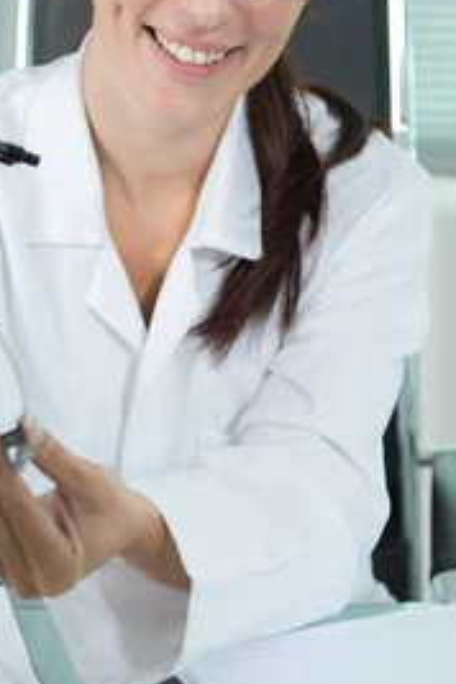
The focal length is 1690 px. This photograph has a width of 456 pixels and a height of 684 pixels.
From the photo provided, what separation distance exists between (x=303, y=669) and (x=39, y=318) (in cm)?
48

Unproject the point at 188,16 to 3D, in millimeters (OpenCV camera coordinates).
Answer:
(-33, -269, 1408)

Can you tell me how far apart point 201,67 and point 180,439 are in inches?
12.7

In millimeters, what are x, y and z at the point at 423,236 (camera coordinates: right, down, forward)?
(178, -96, 1561)

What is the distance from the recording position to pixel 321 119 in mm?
1670

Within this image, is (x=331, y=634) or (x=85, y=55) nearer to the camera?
(x=331, y=634)

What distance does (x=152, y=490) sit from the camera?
111 cm

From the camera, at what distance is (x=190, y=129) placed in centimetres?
155

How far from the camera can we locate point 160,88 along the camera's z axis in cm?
147

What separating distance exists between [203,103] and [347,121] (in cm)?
21

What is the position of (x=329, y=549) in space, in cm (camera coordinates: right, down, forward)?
(7, 15, 119)

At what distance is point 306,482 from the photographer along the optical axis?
123cm

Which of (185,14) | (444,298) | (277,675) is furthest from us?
(444,298)

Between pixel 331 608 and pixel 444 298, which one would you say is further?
pixel 444 298

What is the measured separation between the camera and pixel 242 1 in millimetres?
1418

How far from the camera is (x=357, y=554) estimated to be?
1258 millimetres

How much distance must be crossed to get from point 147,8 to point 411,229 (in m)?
0.32

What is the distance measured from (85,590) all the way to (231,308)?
0.40 meters

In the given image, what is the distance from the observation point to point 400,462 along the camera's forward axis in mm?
1794

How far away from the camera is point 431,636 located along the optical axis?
4.04ft

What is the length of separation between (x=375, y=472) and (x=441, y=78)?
1642 mm

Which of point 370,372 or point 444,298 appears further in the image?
point 444,298

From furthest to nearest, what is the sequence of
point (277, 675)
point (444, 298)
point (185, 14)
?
1. point (444, 298)
2. point (185, 14)
3. point (277, 675)
